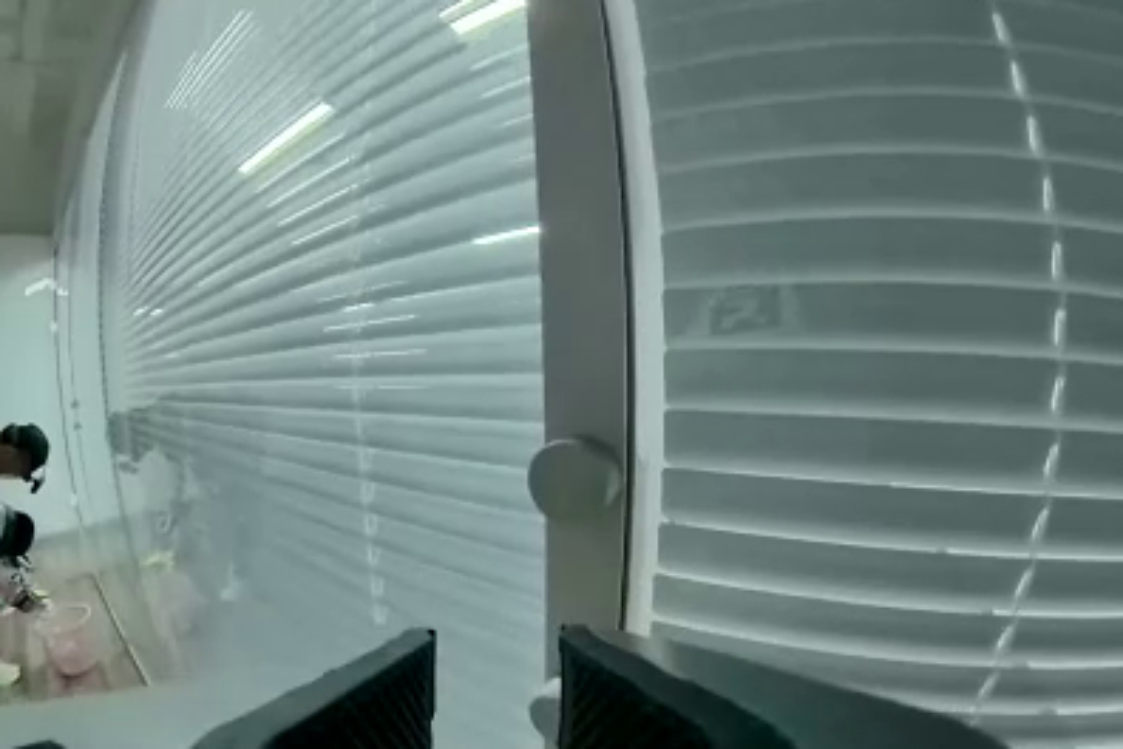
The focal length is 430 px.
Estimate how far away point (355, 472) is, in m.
0.280
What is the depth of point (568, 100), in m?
0.137
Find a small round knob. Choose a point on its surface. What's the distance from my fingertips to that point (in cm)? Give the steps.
Where the fingertips would meet: pixel (476, 620), depth ~ 10.7 cm
Small round knob: pixel (568, 480), depth ~ 15.1 cm
Forward = object depth - fingertip depth = 15.1 - 10.7 = 4.4 cm
Right of the fingertips ~ 3.1 cm
Down from the fingertips ~ -3.1 cm
Distance = sqrt(forward**2 + right**2 + down**2) = sqrt(4.4**2 + 3.1**2 + (-3.1)**2) = 6.2 cm
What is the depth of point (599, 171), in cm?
13.6
